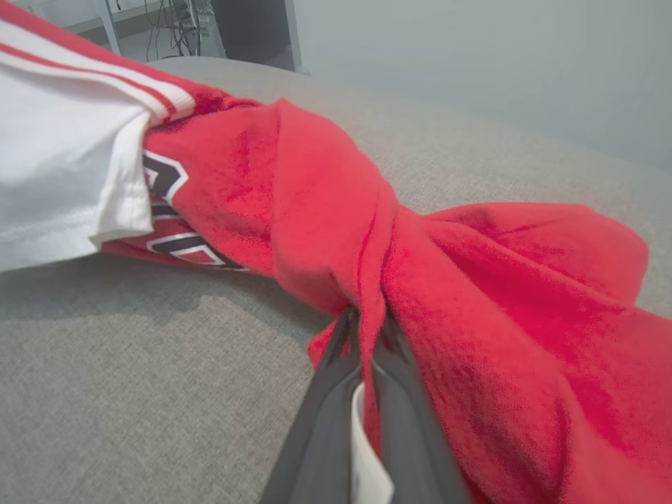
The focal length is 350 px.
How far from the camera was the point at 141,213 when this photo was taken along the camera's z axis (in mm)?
130

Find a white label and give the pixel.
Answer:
(365, 462)

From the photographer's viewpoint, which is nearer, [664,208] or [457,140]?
[664,208]

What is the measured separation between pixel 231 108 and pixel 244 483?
138 mm

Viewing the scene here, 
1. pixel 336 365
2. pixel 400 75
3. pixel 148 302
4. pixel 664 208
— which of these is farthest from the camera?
pixel 400 75

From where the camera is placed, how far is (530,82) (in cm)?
51.7

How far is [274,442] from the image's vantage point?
119 millimetres

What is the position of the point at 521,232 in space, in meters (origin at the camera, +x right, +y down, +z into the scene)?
(0.079, -0.008, 0.143)

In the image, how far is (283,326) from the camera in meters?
0.151

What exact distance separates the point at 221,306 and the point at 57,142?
85mm

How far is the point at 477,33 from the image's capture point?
1.737ft

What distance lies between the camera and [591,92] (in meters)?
0.470

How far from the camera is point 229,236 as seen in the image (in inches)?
5.16

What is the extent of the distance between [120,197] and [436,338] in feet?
0.387

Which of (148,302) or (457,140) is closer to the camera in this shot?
(148,302)

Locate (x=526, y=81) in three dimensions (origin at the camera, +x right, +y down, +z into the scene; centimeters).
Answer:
(28.8, -25.9, 52.0)

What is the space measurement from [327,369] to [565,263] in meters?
0.110

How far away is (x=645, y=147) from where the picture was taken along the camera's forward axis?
46.0 centimetres
